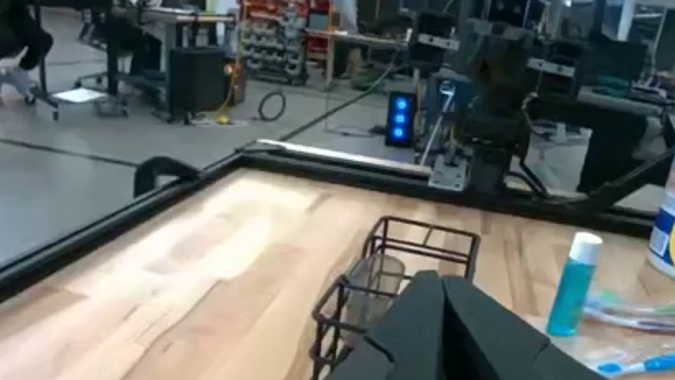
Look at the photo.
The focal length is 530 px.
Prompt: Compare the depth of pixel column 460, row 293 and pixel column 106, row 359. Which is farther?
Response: Pixel column 106, row 359, I'd say.

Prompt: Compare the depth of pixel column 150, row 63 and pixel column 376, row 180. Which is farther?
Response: Pixel column 150, row 63, I'd say.

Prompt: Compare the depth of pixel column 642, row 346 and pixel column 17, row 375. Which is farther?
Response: Pixel column 642, row 346, I'd say.

